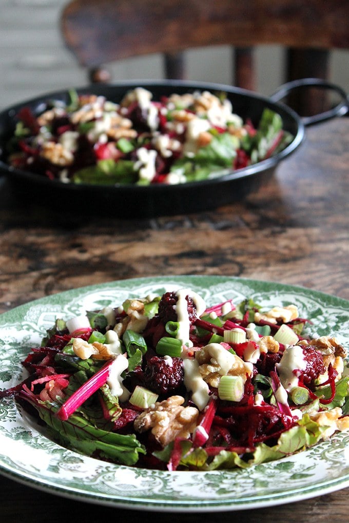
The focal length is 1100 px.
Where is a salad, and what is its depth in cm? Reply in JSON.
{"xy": [140, 139], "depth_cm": 101.2}
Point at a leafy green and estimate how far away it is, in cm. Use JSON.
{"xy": [255, 456], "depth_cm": 56.8}
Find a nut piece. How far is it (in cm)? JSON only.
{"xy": [168, 420], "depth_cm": 58.7}
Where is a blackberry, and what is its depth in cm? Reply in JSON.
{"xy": [312, 365], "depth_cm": 62.4}
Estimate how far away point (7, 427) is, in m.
0.605
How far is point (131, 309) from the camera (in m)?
0.672
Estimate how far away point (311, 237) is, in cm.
93.2
